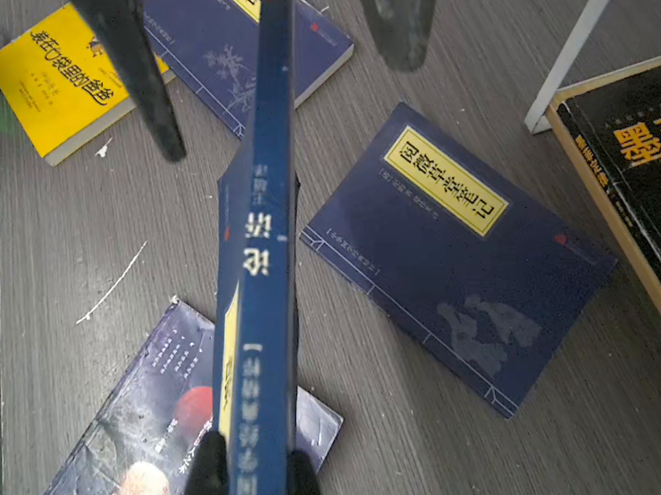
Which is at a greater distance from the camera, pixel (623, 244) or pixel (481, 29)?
Pixel (481, 29).
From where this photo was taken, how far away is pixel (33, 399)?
Around 35.8 centimetres.
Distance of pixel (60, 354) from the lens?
Around 36.8 centimetres.
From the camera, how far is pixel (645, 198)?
Around 35.3 centimetres.
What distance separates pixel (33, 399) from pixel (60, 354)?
Around 3.4 centimetres.
